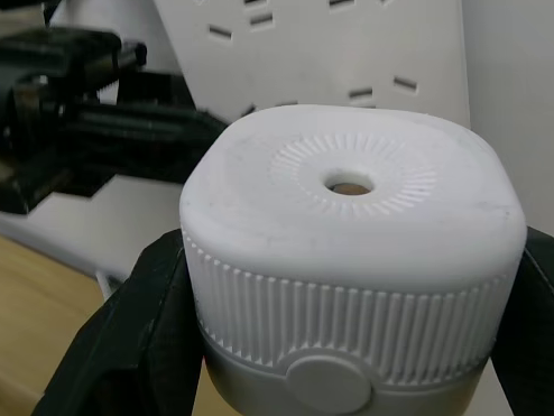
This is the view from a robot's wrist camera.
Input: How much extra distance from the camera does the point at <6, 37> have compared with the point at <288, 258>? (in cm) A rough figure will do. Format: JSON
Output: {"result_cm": 9}
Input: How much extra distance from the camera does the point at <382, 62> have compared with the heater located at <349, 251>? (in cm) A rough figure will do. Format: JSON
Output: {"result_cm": 8}
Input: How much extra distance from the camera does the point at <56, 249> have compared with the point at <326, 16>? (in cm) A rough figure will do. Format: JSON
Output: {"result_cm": 29}
